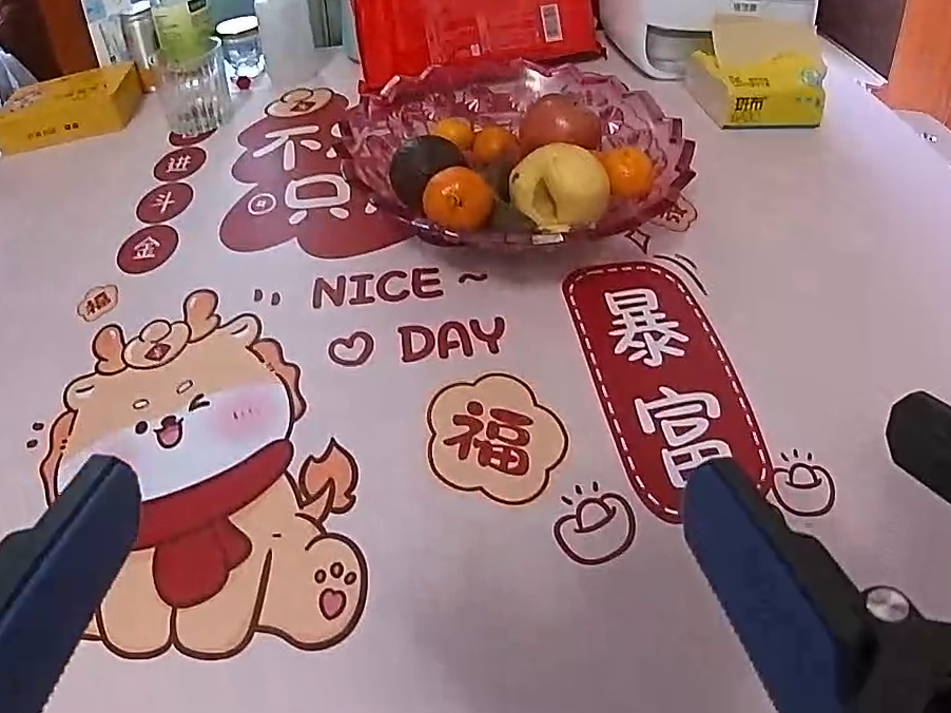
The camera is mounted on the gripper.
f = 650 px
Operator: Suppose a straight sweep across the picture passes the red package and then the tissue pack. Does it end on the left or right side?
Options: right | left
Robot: right
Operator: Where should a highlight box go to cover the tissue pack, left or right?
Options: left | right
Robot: right
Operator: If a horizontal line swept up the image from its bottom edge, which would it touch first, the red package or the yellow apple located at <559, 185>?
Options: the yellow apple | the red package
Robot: the yellow apple
